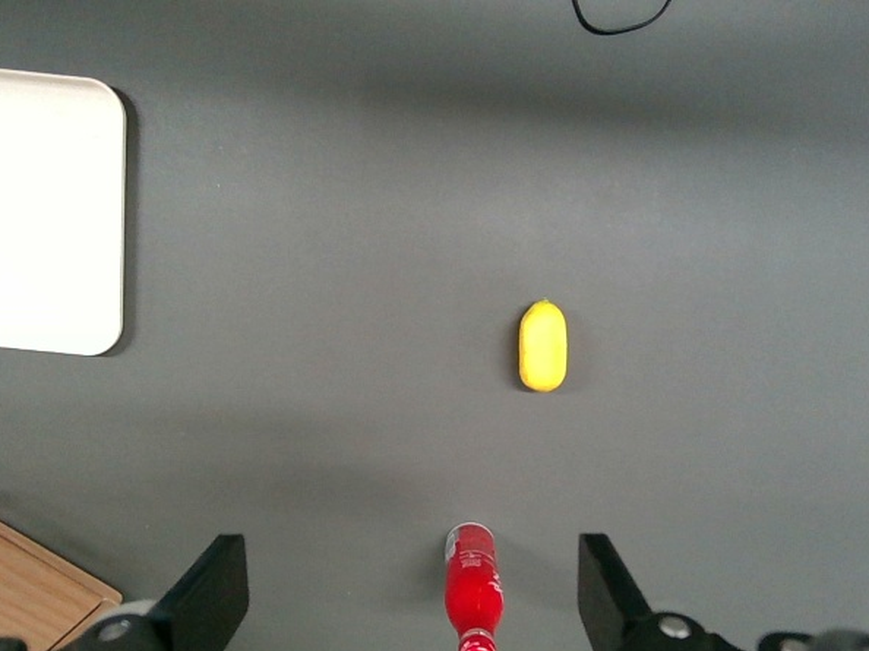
- remaining fingertip advance to the bottle: 0.308 meters
- the bottle offset from gripper (L/R): right by 0.034 meters
